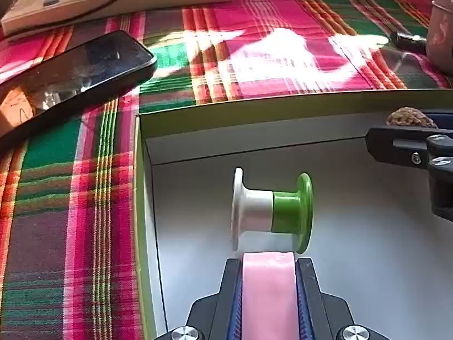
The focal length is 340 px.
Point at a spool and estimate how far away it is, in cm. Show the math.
Pixel: (271, 212)
Edges: (232, 209), (312, 212)
Apparent size = √((312 - 232)² + (212 - 209)²) = 80 px
Physical size ≈ 2.9 cm
Depth = focal length × physical size / apparent size = 340 × 2.9 / 80 = 12.3 cm
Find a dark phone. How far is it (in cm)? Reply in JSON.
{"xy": [102, 67], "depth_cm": 20.7}
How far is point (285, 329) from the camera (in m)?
0.096
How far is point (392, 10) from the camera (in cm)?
34.8
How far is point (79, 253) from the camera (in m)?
0.138
